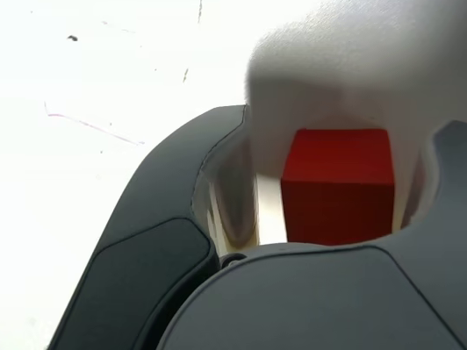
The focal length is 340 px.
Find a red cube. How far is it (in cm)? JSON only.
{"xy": [338, 201], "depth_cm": 12.3}
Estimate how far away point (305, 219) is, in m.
0.129
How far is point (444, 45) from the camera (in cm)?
12.5
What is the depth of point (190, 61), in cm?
15.7
